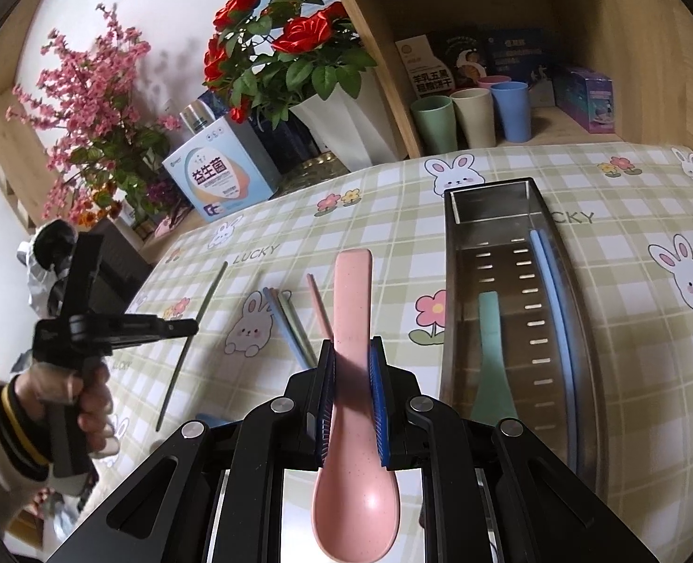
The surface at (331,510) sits 91 millimeters from the camera.
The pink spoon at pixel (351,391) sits 107 millimeters from the camera.
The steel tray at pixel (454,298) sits 186 millimeters from the camera.
